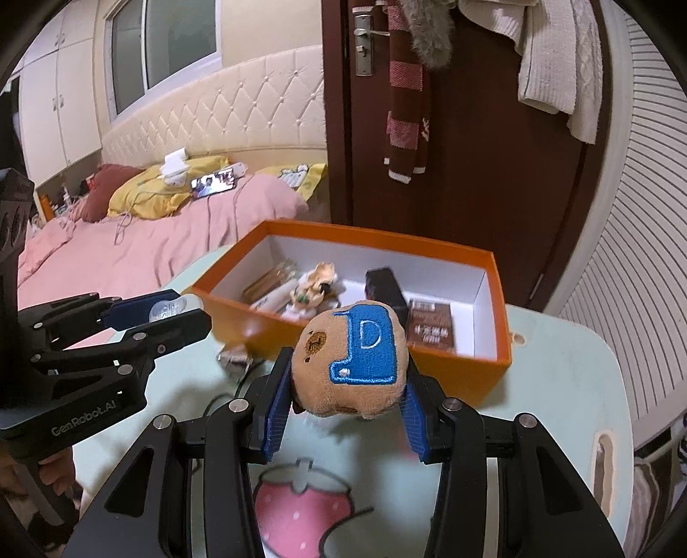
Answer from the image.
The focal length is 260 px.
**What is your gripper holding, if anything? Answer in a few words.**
a tan plush toy with a blue patch

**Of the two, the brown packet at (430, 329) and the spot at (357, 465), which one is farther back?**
Looks like the brown packet at (430, 329).

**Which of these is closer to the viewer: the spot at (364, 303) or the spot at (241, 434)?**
The spot at (241, 434), I think.

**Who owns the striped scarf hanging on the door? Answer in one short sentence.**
I can't tell who owns the scarf from this photo.

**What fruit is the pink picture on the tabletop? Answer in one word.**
strawberry

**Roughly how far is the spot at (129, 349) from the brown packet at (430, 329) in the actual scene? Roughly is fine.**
Looks like 0.20 metres.

